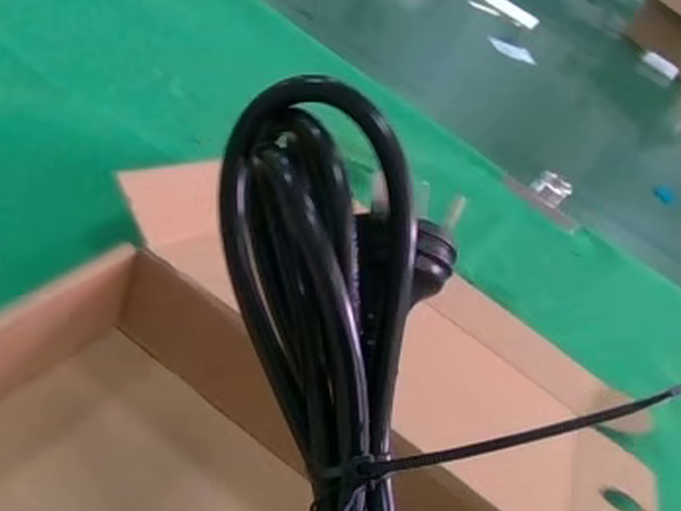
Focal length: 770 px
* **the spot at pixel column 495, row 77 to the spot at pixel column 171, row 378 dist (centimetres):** 303
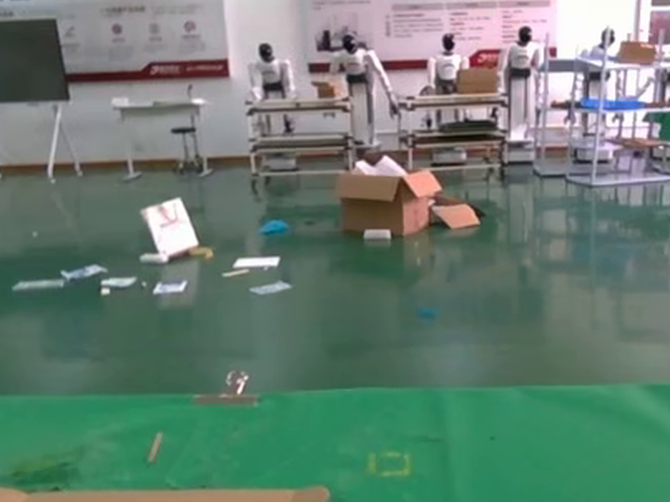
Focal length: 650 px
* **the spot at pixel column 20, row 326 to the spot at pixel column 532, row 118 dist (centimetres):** 487
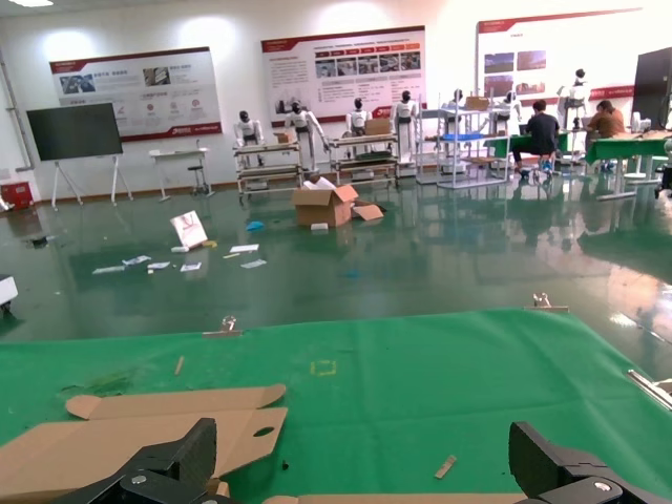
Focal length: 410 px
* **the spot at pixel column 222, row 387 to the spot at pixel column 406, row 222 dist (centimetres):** 416
